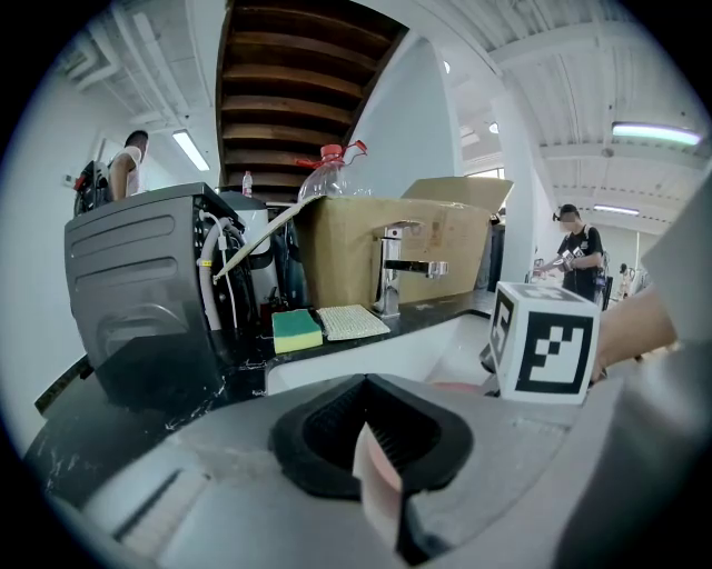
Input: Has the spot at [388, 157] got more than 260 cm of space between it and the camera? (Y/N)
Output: N.
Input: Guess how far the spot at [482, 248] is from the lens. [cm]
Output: About 48.9 cm.
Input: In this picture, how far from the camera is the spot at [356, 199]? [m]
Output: About 0.286 m.
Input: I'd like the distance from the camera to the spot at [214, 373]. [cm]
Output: About 13.9 cm.
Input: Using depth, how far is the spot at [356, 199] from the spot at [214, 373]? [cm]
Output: About 33.5 cm.
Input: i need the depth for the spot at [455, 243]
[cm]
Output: About 42.0 cm.
